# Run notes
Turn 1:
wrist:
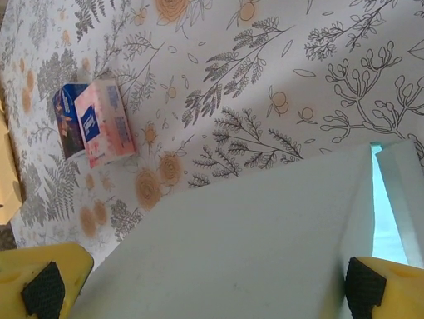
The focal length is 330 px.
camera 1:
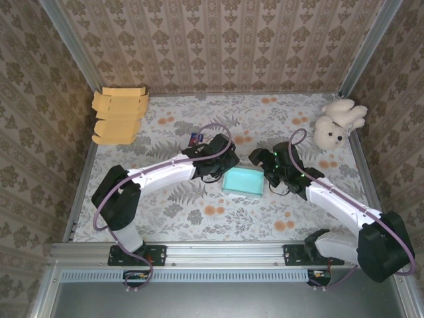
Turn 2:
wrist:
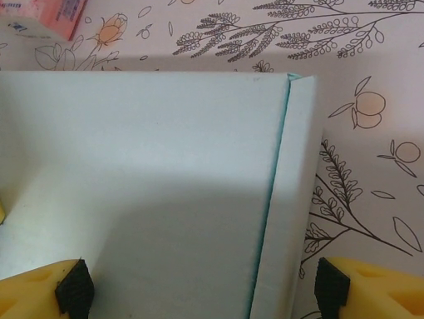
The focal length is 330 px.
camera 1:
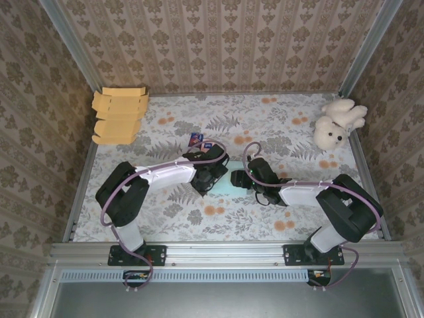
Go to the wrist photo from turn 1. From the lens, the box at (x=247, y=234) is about 0.125 meters away.
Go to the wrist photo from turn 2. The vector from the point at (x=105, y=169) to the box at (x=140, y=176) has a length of 0.013 meters.
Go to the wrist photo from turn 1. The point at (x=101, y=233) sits 0.384 meters from the camera.
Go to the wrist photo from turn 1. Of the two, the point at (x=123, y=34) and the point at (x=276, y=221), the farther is the point at (x=123, y=34).
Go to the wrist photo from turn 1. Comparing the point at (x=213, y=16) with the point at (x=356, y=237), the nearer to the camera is the point at (x=356, y=237).
